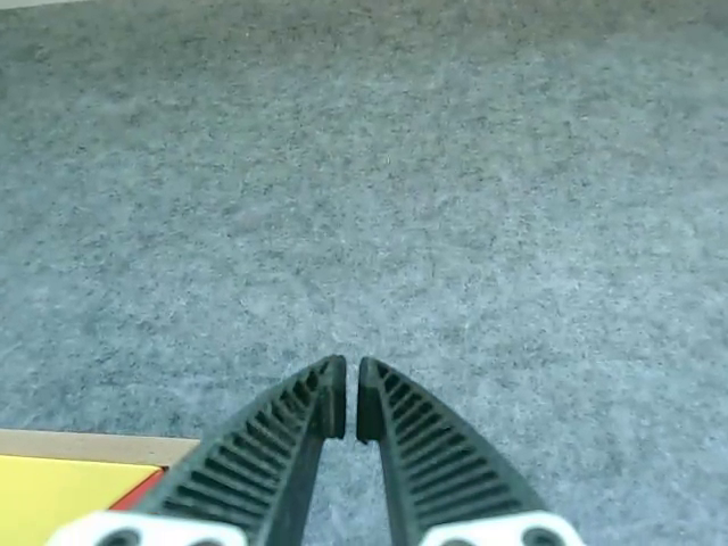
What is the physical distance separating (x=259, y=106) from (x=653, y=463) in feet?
0.842

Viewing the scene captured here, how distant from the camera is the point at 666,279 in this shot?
215mm

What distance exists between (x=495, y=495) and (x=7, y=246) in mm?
268

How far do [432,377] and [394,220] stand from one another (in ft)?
0.260

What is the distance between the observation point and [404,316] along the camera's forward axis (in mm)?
216

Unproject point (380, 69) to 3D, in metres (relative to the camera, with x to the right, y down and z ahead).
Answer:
(0.001, -0.120, 0.302)

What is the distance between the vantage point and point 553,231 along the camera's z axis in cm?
23.2

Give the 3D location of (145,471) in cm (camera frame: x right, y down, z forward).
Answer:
(-8.2, 7.0, 18.1)

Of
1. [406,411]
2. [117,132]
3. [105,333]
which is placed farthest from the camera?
[117,132]

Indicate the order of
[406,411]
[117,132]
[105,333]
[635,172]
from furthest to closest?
1. [117,132]
2. [635,172]
3. [105,333]
4. [406,411]

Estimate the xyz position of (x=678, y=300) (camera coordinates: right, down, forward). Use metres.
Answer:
(0.122, 0.011, 0.210)

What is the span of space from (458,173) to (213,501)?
205mm

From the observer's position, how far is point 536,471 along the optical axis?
18.1cm

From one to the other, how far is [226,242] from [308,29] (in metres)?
0.168

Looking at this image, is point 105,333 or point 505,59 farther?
point 505,59

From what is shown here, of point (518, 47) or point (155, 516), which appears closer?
point (155, 516)

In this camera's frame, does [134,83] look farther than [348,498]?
Yes

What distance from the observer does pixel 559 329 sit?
0.208 metres

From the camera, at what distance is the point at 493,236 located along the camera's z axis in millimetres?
234

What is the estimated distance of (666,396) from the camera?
0.623 feet

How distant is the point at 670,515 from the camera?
0.169 meters

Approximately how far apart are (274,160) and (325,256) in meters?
0.069

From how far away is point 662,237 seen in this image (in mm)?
226
